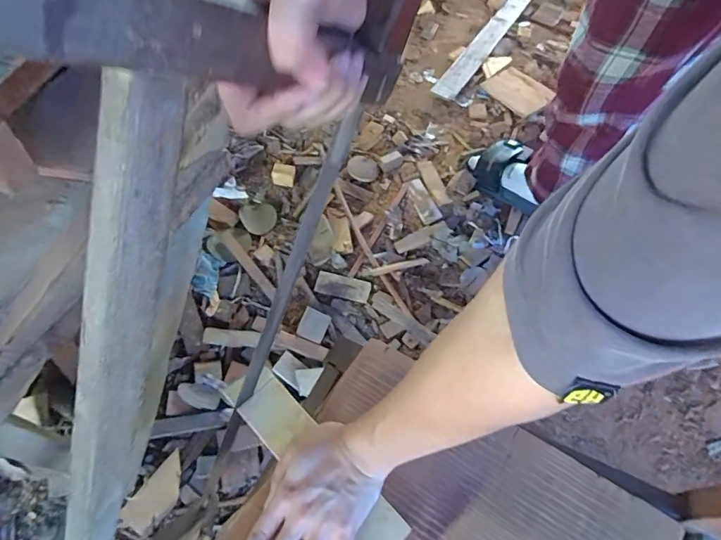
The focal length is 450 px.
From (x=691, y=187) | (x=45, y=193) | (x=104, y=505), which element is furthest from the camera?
(x=45, y=193)

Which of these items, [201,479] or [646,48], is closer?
[646,48]

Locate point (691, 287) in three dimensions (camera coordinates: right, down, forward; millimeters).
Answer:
(98, 5, 132)

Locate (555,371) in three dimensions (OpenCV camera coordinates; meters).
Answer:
(0.084, 0.044, 0.194)

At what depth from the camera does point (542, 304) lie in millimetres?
187

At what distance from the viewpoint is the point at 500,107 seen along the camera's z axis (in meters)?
1.331

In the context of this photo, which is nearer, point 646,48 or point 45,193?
point 45,193

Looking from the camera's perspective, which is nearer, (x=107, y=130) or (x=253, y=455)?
(x=107, y=130)

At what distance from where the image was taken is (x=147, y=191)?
0.635 ft

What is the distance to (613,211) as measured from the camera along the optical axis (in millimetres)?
148

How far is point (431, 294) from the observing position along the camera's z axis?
3.386 feet

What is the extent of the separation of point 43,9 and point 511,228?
1087 mm

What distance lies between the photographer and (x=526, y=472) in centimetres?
43.3

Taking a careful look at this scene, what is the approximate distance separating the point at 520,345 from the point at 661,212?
93mm

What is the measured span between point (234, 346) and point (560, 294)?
2.846ft

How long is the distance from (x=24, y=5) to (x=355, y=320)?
2.964 feet

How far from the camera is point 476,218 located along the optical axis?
1.129 metres

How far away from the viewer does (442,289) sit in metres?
1.043

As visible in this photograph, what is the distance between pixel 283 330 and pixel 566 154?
0.654 meters

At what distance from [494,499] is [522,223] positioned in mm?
811

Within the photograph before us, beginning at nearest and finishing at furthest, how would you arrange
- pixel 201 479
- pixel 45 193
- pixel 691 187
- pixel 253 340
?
1. pixel 691 187
2. pixel 45 193
3. pixel 201 479
4. pixel 253 340

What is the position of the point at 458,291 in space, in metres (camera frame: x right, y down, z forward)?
(0.226, 0.050, 1.038)

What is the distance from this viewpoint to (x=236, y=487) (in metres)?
0.830
